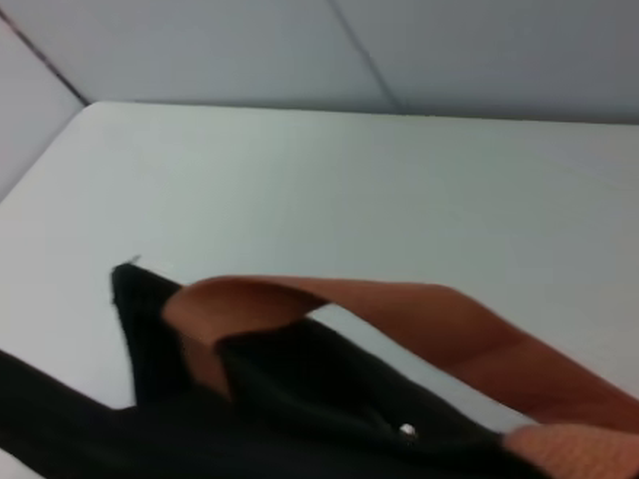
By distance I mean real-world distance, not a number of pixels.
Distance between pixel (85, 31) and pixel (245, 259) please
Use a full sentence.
The real-world distance between pixel (85, 31) and pixel (245, 259) is approximately 31.5 centimetres.

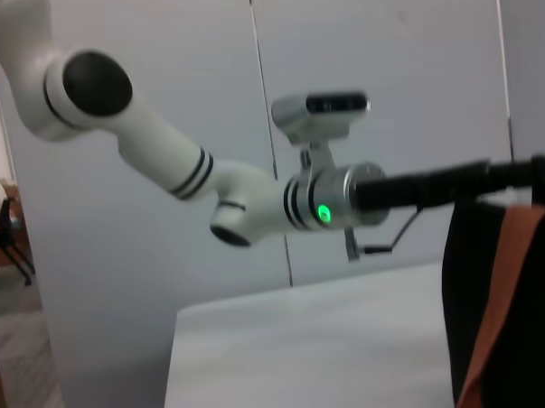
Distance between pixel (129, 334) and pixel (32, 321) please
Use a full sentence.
The real-world distance between pixel (129, 334) and pixel (32, 321) is approximately 210.9 centimetres.

